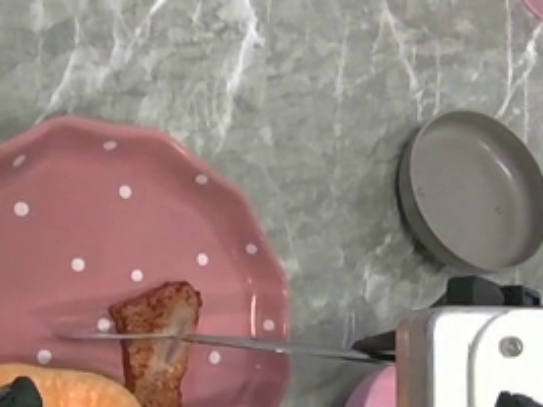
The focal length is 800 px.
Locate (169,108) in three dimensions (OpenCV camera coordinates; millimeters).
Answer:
(-52, -48, 419)

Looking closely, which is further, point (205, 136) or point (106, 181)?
point (205, 136)

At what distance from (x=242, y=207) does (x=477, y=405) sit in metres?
0.23

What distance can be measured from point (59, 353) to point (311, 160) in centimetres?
19.0

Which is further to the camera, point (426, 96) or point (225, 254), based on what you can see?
point (426, 96)

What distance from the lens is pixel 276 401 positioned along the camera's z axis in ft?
1.31

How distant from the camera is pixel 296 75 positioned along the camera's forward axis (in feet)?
1.56

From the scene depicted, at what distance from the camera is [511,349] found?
202 millimetres

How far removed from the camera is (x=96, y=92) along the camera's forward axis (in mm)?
397

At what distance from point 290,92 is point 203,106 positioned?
0.202 ft

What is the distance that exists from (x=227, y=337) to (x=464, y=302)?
0.570 feet

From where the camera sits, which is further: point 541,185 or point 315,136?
point 541,185

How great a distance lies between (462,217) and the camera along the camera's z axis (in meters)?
0.53

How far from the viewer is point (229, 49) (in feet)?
1.47

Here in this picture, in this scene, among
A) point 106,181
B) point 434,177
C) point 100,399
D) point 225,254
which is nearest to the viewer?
point 100,399

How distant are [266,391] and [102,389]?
9.4 centimetres

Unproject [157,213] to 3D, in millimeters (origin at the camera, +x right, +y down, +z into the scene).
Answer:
(-56, 6, 393)

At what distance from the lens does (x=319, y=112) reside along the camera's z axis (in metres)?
0.48

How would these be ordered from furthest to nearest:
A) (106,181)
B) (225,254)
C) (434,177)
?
1. (434,177)
2. (225,254)
3. (106,181)

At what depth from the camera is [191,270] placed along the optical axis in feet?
1.31

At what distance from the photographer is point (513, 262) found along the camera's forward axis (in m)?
0.52

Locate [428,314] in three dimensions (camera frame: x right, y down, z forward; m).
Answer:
(0.041, 0.029, 0.205)

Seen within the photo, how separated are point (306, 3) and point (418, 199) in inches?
5.46
